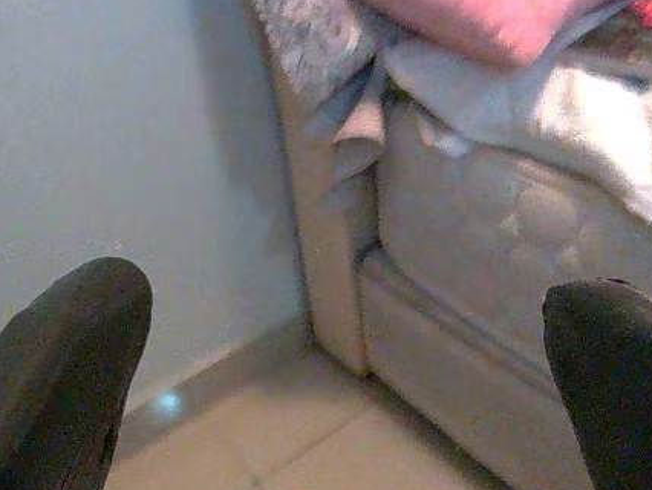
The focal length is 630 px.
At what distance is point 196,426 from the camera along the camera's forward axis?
1.010m

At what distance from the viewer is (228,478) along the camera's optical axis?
0.919 m

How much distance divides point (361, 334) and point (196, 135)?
1.293 ft

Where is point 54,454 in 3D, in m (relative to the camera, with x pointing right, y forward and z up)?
(-0.029, 0.065, -0.022)

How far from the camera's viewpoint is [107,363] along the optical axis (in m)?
0.081

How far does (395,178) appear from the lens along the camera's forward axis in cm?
76.6

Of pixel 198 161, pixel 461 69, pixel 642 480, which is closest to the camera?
pixel 642 480

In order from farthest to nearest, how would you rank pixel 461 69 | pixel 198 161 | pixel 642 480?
pixel 198 161
pixel 461 69
pixel 642 480

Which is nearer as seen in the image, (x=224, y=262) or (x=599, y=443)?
(x=599, y=443)

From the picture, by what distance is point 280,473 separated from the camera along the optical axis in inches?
35.96

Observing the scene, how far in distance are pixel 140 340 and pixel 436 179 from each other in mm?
630

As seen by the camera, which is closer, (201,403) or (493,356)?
(493,356)

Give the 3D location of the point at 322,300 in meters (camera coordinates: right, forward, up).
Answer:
(-0.007, 1.014, -0.091)

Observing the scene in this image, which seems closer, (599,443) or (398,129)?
(599,443)

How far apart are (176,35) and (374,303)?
45.2 cm

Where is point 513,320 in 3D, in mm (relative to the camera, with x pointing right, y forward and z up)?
(203, 690, -83)

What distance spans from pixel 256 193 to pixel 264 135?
0.086 m

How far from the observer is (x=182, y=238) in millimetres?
874

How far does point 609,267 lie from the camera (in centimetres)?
55.3

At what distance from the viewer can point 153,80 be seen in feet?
2.541

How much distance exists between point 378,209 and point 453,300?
155 mm

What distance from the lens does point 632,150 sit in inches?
20.21

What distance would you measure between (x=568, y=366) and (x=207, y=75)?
0.778 meters
